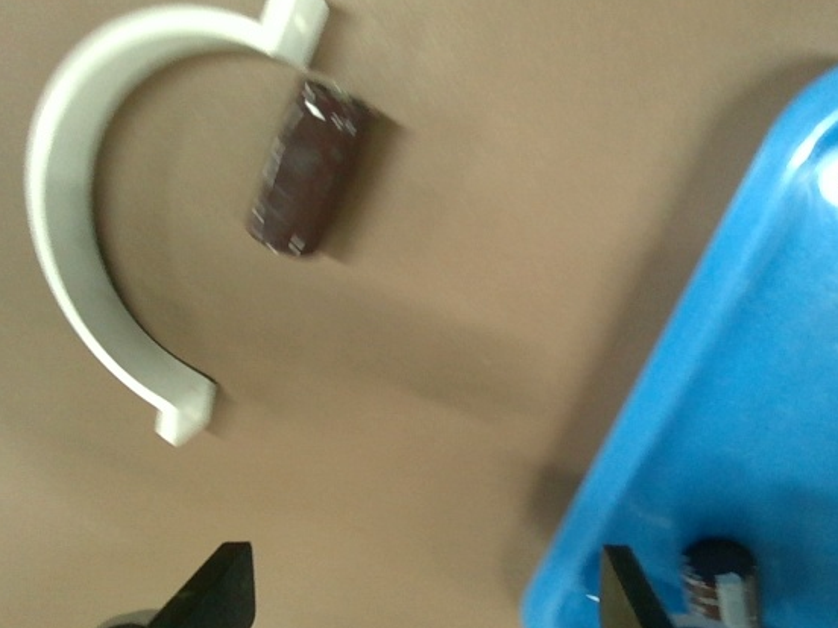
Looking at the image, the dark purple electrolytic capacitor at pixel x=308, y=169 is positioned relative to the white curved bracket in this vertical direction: down.
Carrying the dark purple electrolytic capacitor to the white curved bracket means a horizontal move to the left in the frame.
